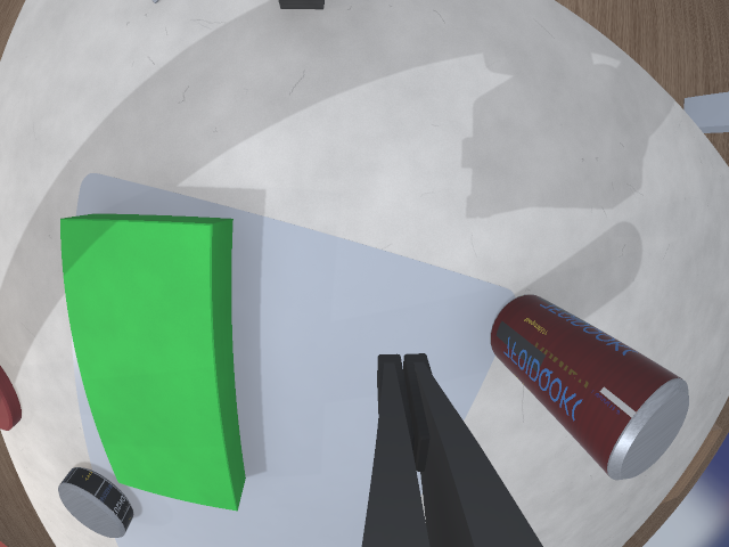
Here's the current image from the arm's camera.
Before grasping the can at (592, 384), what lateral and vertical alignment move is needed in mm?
right 88 mm and down 24 mm

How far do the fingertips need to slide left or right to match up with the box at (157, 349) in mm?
left 127 mm

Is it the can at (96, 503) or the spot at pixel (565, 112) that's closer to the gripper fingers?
the spot at pixel (565, 112)

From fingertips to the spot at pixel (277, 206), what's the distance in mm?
roughly 128 mm

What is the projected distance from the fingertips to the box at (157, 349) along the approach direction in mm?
roughly 55 mm

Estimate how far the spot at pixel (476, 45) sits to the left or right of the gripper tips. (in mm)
right 61 mm

